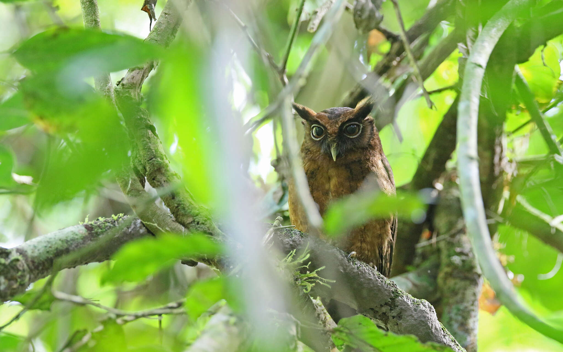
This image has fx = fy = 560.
the tawny-bellied screech owl at column 346, row 174 measured width (cm):
10.8
camera range to the tawny-bellied screech owl at column 346, row 174 (cm):
57.9
